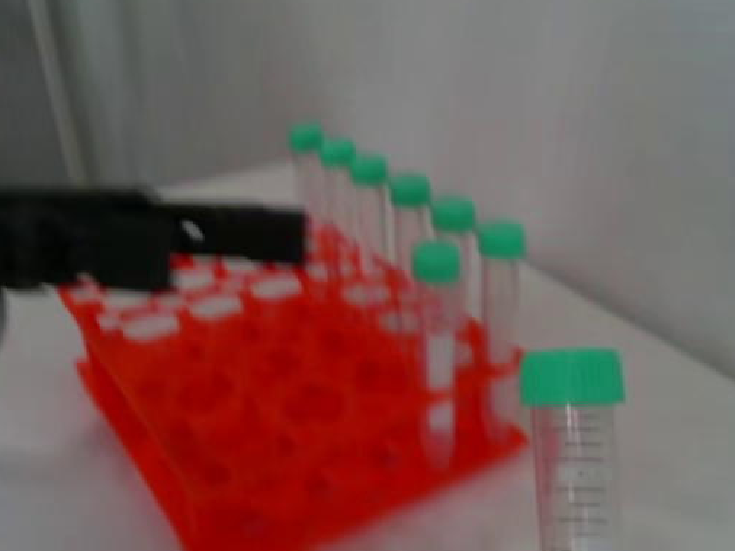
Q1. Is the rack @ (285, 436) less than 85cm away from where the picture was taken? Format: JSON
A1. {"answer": true}

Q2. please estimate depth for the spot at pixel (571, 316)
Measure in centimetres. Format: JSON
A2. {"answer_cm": 56.0}

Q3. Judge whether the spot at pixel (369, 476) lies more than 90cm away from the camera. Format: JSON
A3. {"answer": false}

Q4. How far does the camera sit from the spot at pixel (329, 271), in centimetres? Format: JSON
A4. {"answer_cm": 50.9}

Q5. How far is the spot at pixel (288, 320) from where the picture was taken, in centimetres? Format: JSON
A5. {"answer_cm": 50.7}

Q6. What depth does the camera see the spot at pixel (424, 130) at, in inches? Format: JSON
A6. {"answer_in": 26.3}

